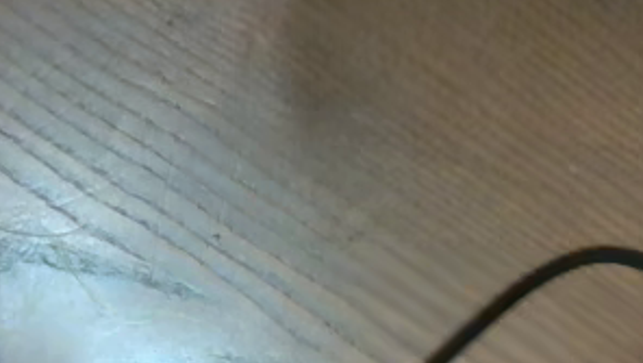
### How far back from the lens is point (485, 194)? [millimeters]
About 232 millimeters from the camera.

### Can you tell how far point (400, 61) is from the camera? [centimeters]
It's 22.1 centimeters away.

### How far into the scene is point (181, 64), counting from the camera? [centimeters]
Close to 21.7 centimeters.

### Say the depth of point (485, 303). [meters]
0.239 meters.

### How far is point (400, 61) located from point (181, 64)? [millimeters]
Roughly 67 millimeters in a straight line.

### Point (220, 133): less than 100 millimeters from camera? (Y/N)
N

